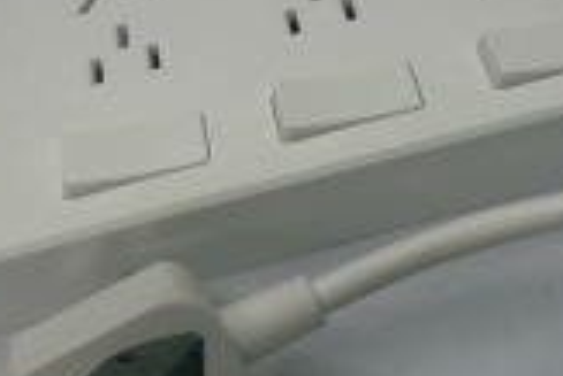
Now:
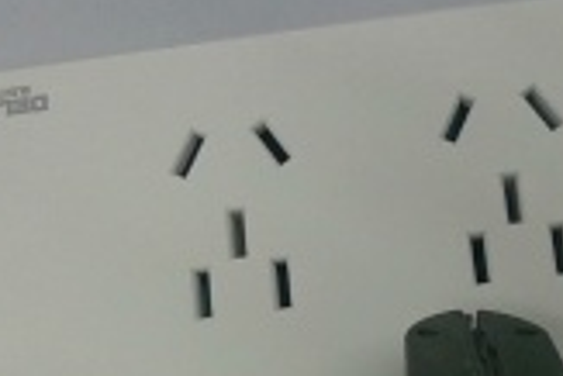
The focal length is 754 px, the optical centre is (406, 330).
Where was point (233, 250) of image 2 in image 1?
[119, 45]
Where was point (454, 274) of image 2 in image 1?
[276, 32]
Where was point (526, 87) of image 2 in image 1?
out of view
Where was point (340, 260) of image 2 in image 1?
[195, 37]
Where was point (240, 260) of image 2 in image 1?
[123, 49]
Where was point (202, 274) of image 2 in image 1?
[96, 61]
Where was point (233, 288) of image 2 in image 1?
[118, 64]
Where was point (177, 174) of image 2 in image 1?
[81, 13]
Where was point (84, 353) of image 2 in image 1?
[7, 118]
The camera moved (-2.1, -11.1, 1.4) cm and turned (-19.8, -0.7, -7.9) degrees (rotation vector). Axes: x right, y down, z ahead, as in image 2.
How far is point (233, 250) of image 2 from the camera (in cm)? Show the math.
Same point in image 1: (119, 45)
Lens distortion: small
Without the rotation = (119, 45) rotated by (19.8, 0.7, 7.9) degrees = (134, -361)
Parallax in y = -361 - 250 = -611 px
Pixels from centre = -361 - 330 = -691 px
Depth = (focal length * move down - pixels from centre * move ahead) / parallax = (754 * (-11.1) - (-691) * 1.4) / (-611) = (-8369.4 - (-967.4)) / (-611) = -7402 / (-611) = 12.1 cm
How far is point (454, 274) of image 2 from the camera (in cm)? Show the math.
Same point in image 1: (276, 32)
Lens distortion: small
Without the rotation = (276, 32) rotated by (19.8, 0.7, 7.9) degrees = (328, -352)
Parallax in y = -352 - 274 = -626 px
Pixels from centre = -352 - 330 = -682 px
Depth = (focal length * move down - pixels from centre * move ahead) / parallax = (754 * (-11.1) - (-682) * 1.4) / (-626) = (-8369.4 - (-954.8)) / (-626) = -7414.6 / (-626) = 11.8 cm
